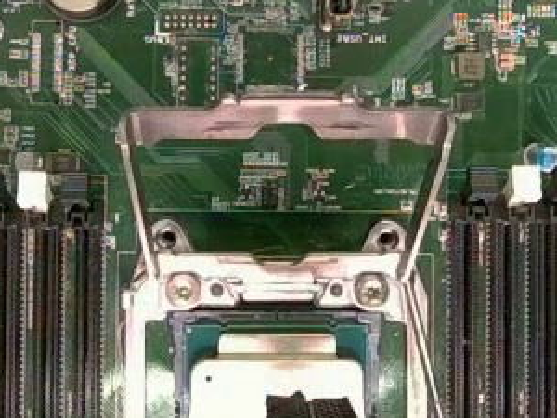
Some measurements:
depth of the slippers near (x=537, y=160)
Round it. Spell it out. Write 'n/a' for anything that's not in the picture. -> n/a
Where in the image can you see a green circuit board? Write 'n/a' for anything that's not in the picture. -> (x=229, y=2)
